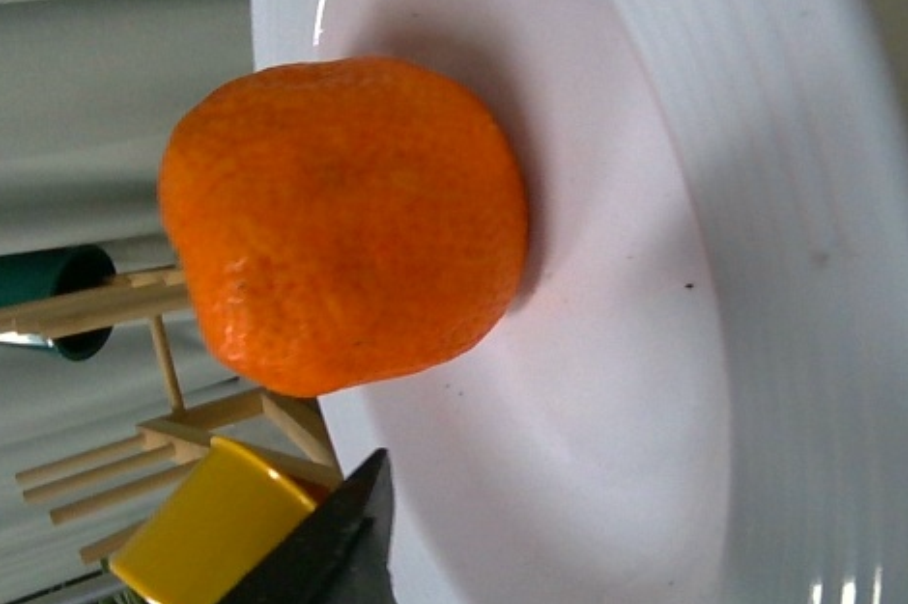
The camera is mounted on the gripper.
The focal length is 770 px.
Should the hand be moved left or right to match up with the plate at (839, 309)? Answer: Right.
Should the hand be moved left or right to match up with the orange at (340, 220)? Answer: Left.
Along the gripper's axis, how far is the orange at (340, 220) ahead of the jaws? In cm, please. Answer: 3.9 cm.
